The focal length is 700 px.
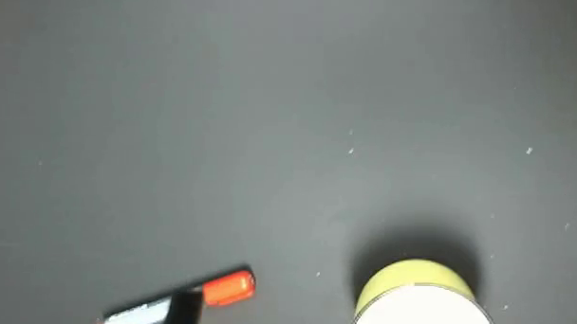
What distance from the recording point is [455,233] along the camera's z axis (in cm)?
50.0

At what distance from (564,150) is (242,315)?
10.27 inches

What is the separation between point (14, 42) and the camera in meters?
0.526

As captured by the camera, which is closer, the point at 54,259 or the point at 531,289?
the point at 531,289

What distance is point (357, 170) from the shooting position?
1.653ft

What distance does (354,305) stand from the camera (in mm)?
516

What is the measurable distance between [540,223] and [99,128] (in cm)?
32.8

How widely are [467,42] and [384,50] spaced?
0.180 ft

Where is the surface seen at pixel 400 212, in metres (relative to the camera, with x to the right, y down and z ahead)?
(0.080, 0.037, 0.504)

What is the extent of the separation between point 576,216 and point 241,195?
0.237 m

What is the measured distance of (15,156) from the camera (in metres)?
0.538

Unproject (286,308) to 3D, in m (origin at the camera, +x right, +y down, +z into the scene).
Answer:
(-0.002, 0.112, 0.524)

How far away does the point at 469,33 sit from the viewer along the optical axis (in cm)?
48.4

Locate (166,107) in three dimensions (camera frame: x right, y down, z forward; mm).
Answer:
(-90, -40, 517)

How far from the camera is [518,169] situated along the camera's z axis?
490 mm

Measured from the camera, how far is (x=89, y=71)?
0.522 meters

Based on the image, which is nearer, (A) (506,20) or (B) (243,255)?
(A) (506,20)

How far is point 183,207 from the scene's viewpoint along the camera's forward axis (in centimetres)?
52.5

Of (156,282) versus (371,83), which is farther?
(156,282)

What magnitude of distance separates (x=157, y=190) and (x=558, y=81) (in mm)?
294

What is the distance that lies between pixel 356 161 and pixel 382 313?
12.3 cm
